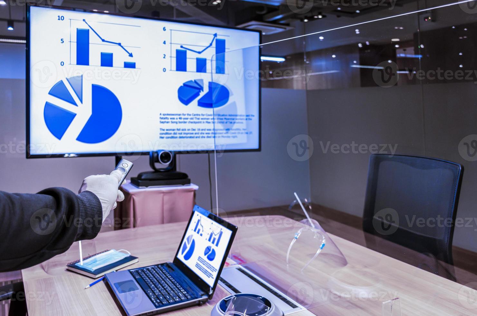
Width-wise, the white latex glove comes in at 0.10 m.
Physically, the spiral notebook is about 0.22 m in length.
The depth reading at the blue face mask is 1.79 m.
